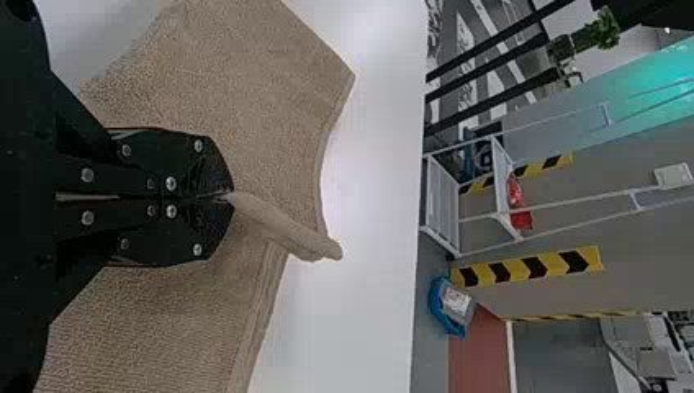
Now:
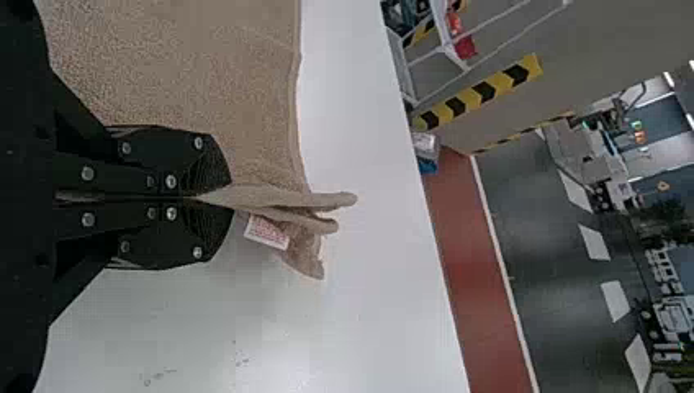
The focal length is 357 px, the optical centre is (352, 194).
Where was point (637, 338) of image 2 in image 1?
out of view
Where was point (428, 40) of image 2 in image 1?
[484, 196]
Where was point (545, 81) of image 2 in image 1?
[606, 276]
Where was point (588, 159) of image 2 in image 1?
[646, 348]
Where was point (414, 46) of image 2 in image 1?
[469, 196]
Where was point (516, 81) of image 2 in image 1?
[572, 268]
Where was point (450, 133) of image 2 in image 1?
[489, 297]
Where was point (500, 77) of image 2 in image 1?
[554, 258]
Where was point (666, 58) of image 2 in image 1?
out of view
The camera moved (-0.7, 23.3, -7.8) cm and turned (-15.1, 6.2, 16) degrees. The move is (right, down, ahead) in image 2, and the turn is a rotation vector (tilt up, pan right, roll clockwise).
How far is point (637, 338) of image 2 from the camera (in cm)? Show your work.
In image 1: out of view, so can't triangulate
Depth ≈ 595.9 cm
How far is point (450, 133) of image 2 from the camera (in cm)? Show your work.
In image 1: (489, 297)
Lens distortion: small
Without the rotation = (489, 297) rotated by (15.1, -6.2, -16) degrees = (452, 166)
Shift in y = 166 − 133 = 33 px
Pixels from centre = 166 − 194 = -28 px
Depth = (focal length × move down − pixels from centre × move ahead) ÷ shift = (357 × 23.3 − (-28) × (-7.8)) ÷ 33 = (8318.1 − 218.4) ÷ 33 = 8099.7 ÷ 33 = 245.4 cm
